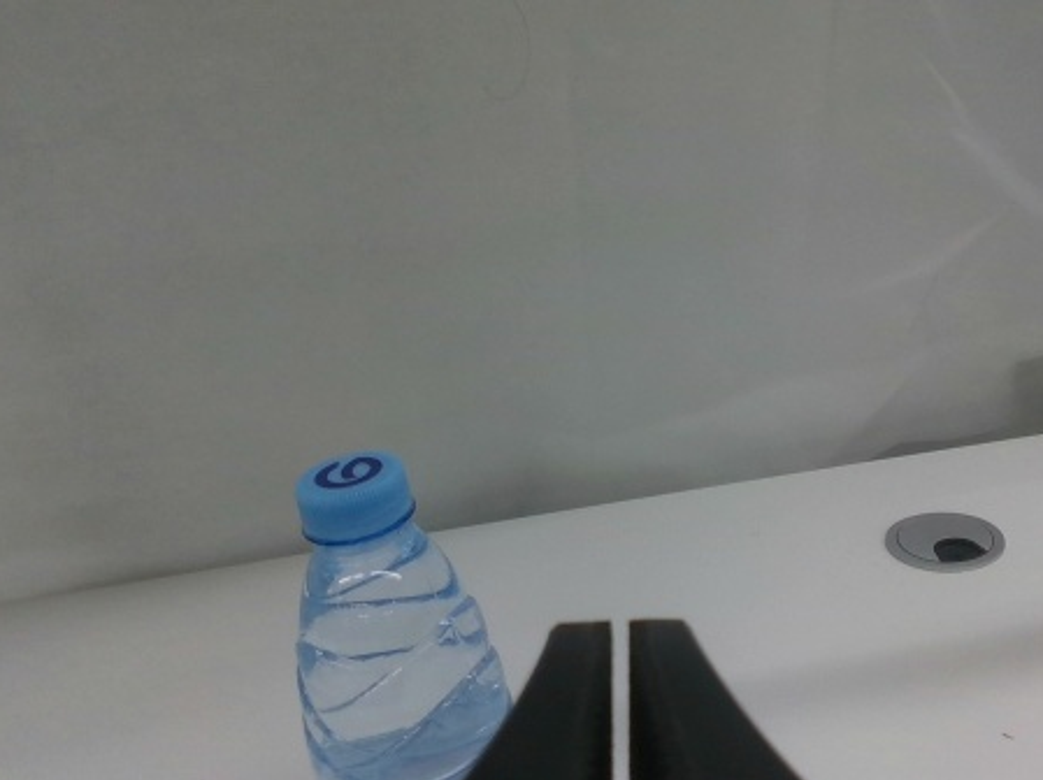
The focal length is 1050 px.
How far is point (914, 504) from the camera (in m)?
0.577
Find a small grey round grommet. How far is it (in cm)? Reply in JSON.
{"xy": [937, 542], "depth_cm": 53.1}
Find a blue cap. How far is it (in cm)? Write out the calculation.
Position in the image: (351, 490)
Edges: (301, 512), (408, 482)
Span in pixels = √((408 - 301)² + (512 - 482)²) = 111 px
Physical span ≈ 2.9 cm
Distance = focal length · physical span / span in pixels = 1050 · 2.9 / 111 = 27.4 cm
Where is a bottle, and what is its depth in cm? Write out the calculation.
Position in the image: (405, 695)
Edges: (297, 667), (480, 615)
Span in pixels = √((480 - 297)² + (667 - 615)²) = 190 px
Physical span ≈ 5.5 cm
Distance = focal length · physical span / span in pixels = 1050 · 5.5 / 190 = 30.4 cm
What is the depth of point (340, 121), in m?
0.530
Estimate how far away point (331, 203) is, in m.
0.545
